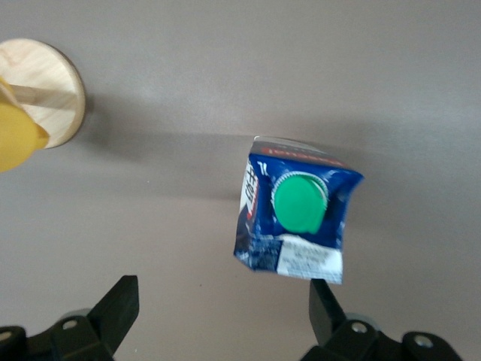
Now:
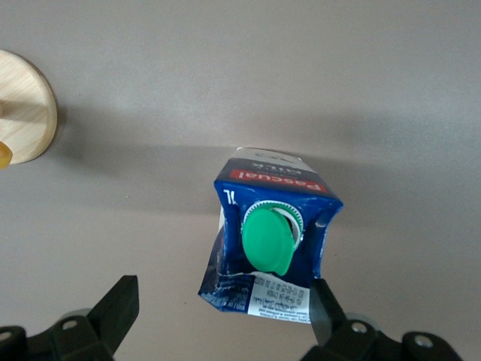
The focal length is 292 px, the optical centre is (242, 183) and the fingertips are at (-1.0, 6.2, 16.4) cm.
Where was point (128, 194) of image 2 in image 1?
[150, 179]
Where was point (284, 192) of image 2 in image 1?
[311, 166]
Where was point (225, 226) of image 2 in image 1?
[256, 197]
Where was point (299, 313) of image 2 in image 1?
[324, 273]
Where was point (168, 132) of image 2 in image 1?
[190, 121]
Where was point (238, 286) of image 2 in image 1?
[268, 248]
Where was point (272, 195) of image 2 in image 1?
[300, 168]
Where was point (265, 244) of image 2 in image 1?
[296, 207]
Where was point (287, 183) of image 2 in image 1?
[312, 159]
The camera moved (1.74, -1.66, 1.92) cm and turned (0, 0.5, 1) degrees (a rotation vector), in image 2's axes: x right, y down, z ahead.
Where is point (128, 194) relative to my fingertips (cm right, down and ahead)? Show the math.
Match in image 1: (150, 179)
Lens distortion: small
Corrected for the turn = (150, 179) rotated by (0, -0.5, -1) degrees = (147, 181)
Parallax in x = 147 − 128 = 19 px
Pixels from centre = 147 − 242 = -95 px
Depth = (focal length × move right − pixels from centre × move ahead) / parallax = (292 × 1.74 − (-95) × 1.92) / 19 = (508.08 − (-182.4)) / 19 = 690.48 / 19 = 36.3 cm
Right of the camera = (x − centre x) × depth / focal length = (128 − 242) × 36.3 / 292 = -14.2 cm
Down from the camera = (y − centre y) × depth / focal length = (194 − 183) × 36.3 / 292 = 1.4 cm
From the fingertips = (right, down, depth) − fingertips = (-14.2, 1.4, 36.3) − (-1.0, 6.2, 16.4) = (-13.2, -4.8, 19.9) cm
Is that point where the fingertips would close? no
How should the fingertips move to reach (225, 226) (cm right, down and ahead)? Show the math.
Match in image 1: (256, 197)
Lens distortion: small
Corrected for the turn = (256, 197) rotated by (0, -0.5, -1) degrees = (254, 197)
Parallax in x = 254 − 225 = 29 px
Pixels from centre = 254 − 242 = 12 px
Depth = (focal length × move right − pixels from centre × move ahead) / parallax = (292 × 1.74 − 12 × 1.92) / 29 = (508.08 − 23.04) / 29 = 485.04 / 29 = 16.7 cm
Right of the camera = (x − centre x) × depth / focal length = (225 − 242) × 16.7 / 292 = -1.0 cm
Down from the camera = (y − centre y) × depth / focal length = (226 − 183) × 16.7 / 292 = 2.5 cm
From the fingertips = (right, down, depth) − fingertips = (-1.0, 2.5, 16.7) − (-1.0, 6.2, 16.4) = (0.0, -3.7, 0.3) cm
Is that point where the fingertips would close? no
